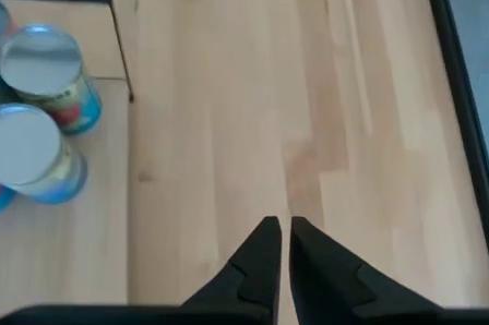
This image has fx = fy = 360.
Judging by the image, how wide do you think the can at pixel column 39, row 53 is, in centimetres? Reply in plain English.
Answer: The can at pixel column 39, row 53 is approximately 6.1 cm in width.
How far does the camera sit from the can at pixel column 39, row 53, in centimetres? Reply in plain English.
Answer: From the lens, the can at pixel column 39, row 53 is about 30.5 cm away.
